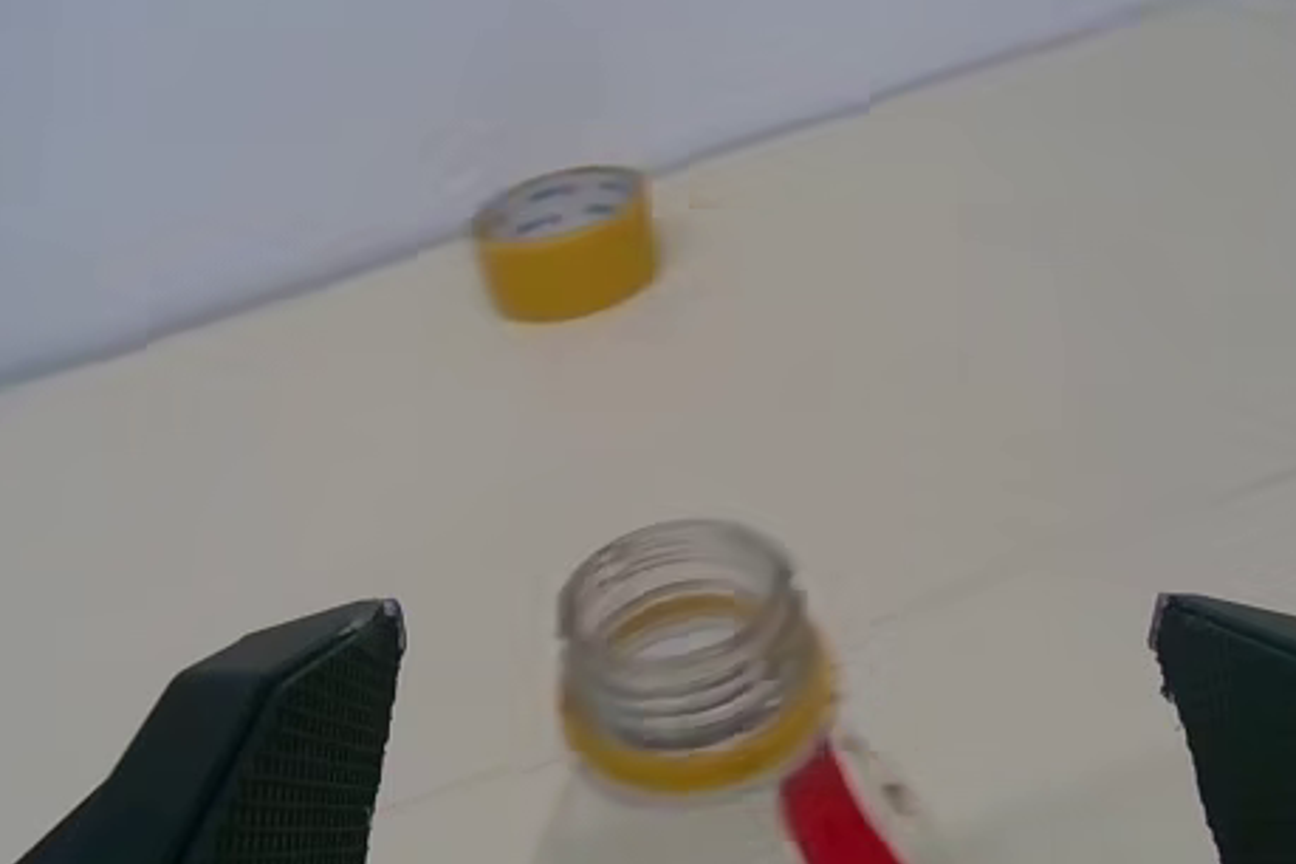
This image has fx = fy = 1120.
will need to grip the yellow tape roll near (566,244), how wide is it
(in cm) Number only.
Answer: 8.3
